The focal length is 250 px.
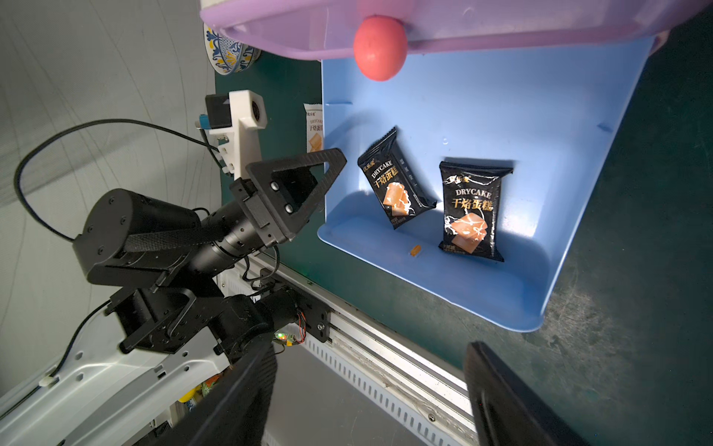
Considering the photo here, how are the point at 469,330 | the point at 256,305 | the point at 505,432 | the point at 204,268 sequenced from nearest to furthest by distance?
the point at 505,432, the point at 204,268, the point at 469,330, the point at 256,305

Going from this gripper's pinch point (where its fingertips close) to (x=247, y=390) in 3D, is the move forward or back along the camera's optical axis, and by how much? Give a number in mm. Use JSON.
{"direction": "back", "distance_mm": 18}

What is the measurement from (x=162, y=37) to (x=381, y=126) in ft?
1.655

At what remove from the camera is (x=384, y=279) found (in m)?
0.363

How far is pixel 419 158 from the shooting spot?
25.9 centimetres

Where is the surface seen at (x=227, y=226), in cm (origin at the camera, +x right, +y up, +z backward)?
(-12.8, -0.6, -24.3)

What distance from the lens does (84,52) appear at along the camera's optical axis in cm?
41.3

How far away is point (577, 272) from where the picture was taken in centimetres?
23.7

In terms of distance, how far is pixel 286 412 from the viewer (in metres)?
0.572

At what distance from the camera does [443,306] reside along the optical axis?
1.048 feet

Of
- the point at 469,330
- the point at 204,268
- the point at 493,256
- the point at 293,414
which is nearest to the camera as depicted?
the point at 493,256

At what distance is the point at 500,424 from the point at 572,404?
10.98 inches

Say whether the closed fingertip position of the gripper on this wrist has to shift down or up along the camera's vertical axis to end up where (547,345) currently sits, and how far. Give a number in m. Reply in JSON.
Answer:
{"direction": "down", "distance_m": 0.071}

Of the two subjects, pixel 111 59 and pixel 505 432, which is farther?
pixel 111 59

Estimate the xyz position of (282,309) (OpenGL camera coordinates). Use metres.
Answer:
(-0.136, -0.149, -0.447)

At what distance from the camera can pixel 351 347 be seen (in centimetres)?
41.9

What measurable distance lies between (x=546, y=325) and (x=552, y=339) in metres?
0.014

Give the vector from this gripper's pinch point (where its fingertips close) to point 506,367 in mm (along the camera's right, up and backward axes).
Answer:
(46, 7, 17)

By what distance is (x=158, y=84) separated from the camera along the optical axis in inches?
19.32

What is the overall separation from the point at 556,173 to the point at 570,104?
4.8 cm

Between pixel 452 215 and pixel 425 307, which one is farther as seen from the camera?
pixel 425 307

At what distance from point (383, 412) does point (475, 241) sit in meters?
0.325

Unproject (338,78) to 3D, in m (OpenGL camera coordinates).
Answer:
(-0.020, 0.133, -0.251)

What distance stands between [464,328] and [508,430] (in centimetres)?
26.0

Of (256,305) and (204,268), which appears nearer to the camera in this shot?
(204,268)

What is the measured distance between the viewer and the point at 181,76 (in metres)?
0.514

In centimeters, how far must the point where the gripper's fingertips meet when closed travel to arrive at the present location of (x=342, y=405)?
44.3
